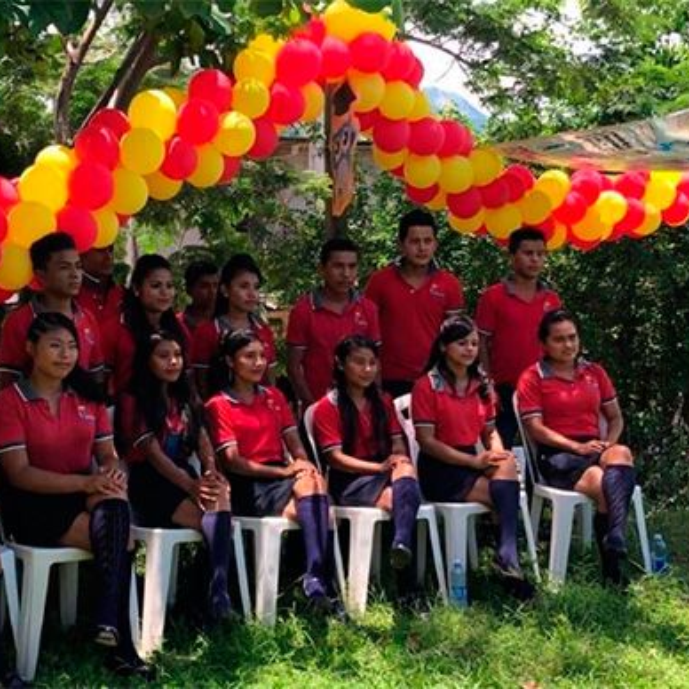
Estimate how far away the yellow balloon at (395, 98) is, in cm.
472.3
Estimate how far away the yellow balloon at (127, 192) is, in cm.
415.2
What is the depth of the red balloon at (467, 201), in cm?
522.3
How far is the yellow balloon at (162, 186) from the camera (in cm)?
427.7
